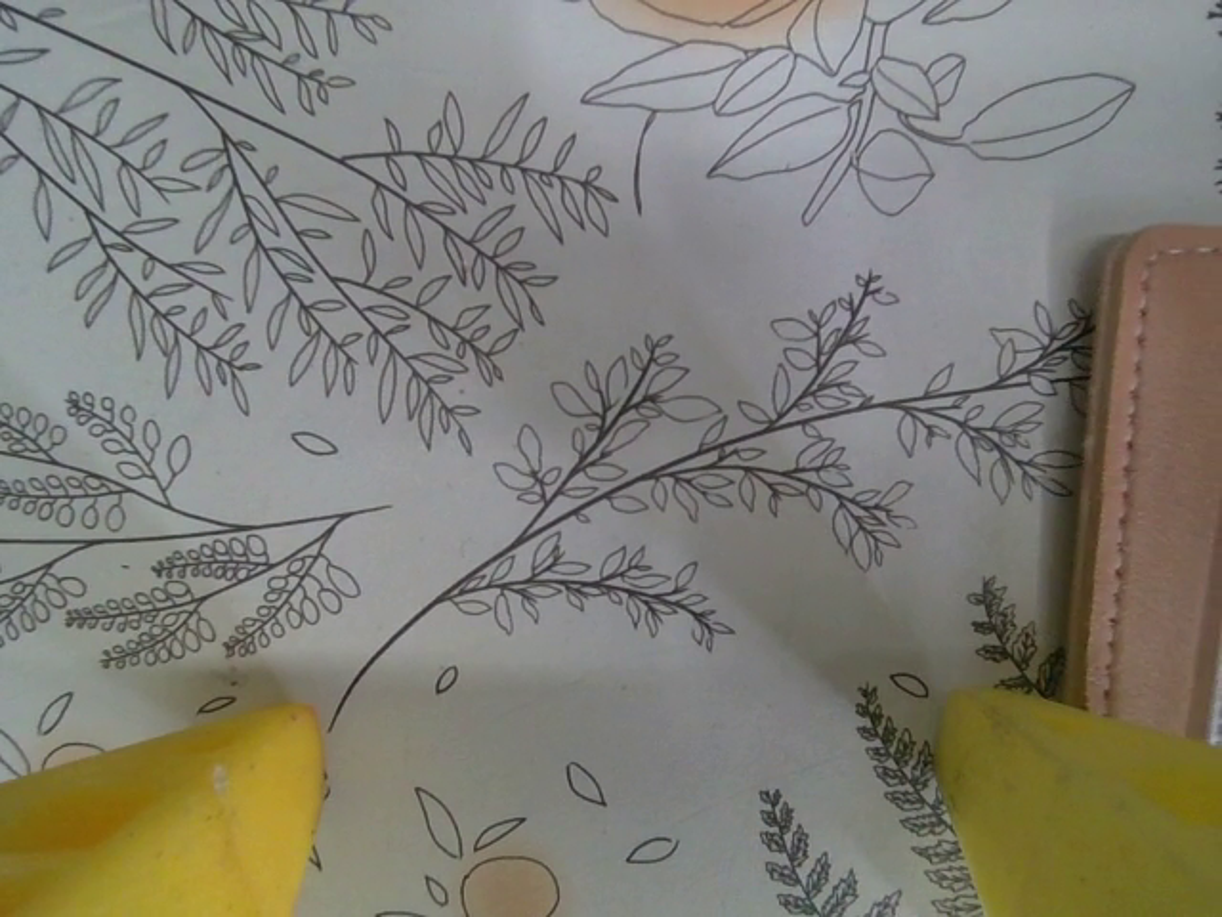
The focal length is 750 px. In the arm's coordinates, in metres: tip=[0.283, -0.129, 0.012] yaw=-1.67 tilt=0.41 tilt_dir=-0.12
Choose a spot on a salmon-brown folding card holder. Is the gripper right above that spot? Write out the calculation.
Salmon-brown folding card holder: pixel (1148, 572)
Going straight down, the gripper lands at: (631, 731)
Error right in the image ~ 0.064 m
Error up in the image ~ 0.019 m
Image right, in the arm's axes = (cos(yaw), sin(yaw)) = (cos(-1.67), sin(-1.67)) = (-0.099, -0.995)
Image up, in the arm's axes = (-sin(yaw), cos(yaw)) = (0.995, -0.099)
Move = error right * image right + error up * image up = 0.064 * (-0.099, -0.995) + 0.019 * (0.995, -0.099) = (0.013, -0.066) m
Goal = tip + move = (0.283, -0.129) + (0.013, -0.066) = (0.296, -0.195) m
Distance to move = sqrt(0.013**2 + (-0.066)**2) = 0.067 m
Lined up (within 0.02 m)? 0.067 >= 0.02, so no
